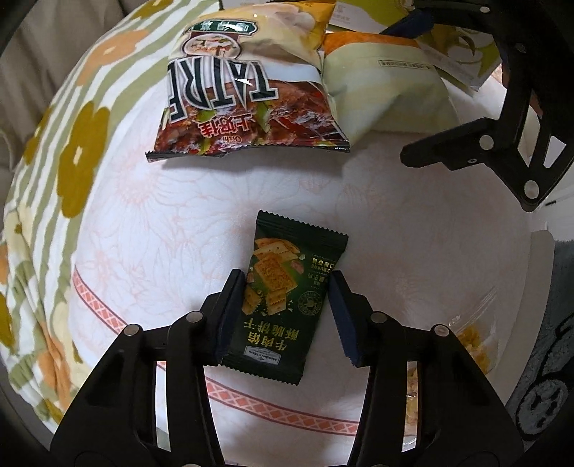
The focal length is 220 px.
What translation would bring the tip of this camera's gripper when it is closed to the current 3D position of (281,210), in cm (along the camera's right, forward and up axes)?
(-0.4, 1.7, 4.3)

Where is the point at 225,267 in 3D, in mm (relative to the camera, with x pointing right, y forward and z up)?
(-42, 141, -30)

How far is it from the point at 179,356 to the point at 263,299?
0.062m

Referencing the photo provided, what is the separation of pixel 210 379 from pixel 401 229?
0.178 m

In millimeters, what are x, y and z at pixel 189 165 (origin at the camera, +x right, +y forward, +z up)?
(-75, 154, 44)

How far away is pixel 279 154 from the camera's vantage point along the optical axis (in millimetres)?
155

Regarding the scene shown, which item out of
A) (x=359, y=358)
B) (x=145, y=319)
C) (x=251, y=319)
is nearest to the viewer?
(x=359, y=358)

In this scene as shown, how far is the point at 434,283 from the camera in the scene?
5.35 inches

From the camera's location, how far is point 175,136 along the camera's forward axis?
12.0 centimetres

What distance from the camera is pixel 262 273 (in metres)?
0.115

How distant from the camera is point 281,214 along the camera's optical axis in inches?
5.76

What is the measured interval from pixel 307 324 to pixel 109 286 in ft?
0.543

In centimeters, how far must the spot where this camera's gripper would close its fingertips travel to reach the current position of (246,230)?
4.2

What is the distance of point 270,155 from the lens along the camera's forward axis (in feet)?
0.508

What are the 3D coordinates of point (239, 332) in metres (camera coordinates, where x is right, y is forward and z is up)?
(-0.026, 0.108, -0.060)

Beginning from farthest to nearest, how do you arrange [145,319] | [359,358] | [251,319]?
1. [145,319]
2. [251,319]
3. [359,358]

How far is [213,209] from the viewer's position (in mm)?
148

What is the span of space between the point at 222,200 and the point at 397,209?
12.5 centimetres

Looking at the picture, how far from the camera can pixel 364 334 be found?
2.72 inches

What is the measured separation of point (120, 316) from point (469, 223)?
0.308 metres

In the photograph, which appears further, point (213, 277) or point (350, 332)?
point (213, 277)

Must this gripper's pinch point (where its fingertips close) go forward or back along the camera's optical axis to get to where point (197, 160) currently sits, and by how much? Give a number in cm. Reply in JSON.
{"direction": "forward", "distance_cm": 2.4}

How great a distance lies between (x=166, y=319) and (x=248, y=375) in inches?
2.83

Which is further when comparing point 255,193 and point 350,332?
point 255,193

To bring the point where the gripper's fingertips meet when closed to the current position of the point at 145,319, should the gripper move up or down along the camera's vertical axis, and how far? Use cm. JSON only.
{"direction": "down", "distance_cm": 4.1}

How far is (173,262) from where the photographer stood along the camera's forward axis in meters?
0.142

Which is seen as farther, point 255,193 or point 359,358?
point 255,193
